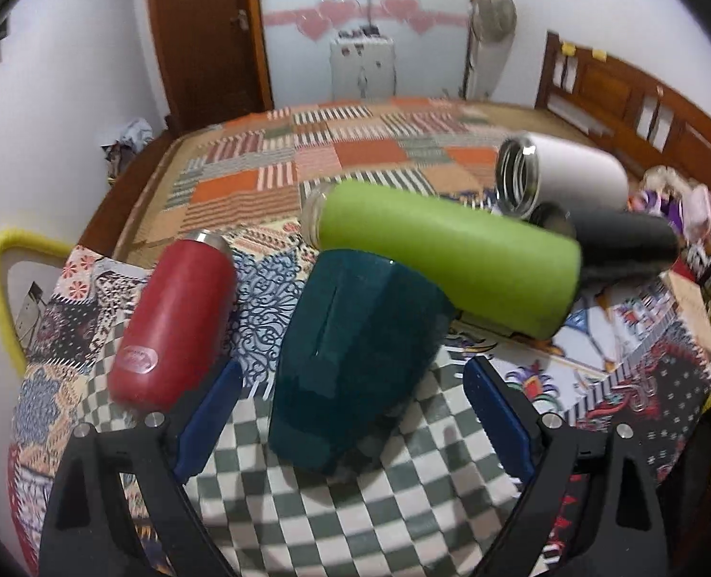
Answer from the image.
Question: Tell me the distance between the camera and the point at (149, 339).
A: 2.1 inches
B: 4.5 inches
Answer: B

Question: What depth would a depth sensor at the camera report for the point at (168, 254)?
A: 12.1 inches
B: 5.9 inches
C: 8.5 inches
D: 17.3 inches
Answer: B

Question: Where along the depth axis is the point at (140, 273), counting from the camera?
A: 15.6 inches
B: 23.1 inches
Answer: A

Question: What's nearer the camera in this picture, the point at (285, 525) or the point at (231, 52)?
A: the point at (231, 52)
B: the point at (285, 525)
Answer: B

Question: what is distance of the point at (330, 414) to the camera
A: 2.6 inches
B: 1.2 inches
C: 3.8 inches
D: 1.8 inches
Answer: C

